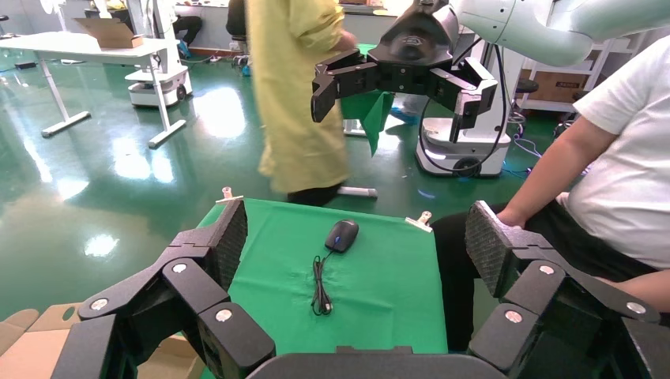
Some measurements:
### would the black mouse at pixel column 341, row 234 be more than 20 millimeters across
Yep.

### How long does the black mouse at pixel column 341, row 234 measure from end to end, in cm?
8.8 centimeters.

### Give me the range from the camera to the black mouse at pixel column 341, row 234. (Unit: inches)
31.2 inches.

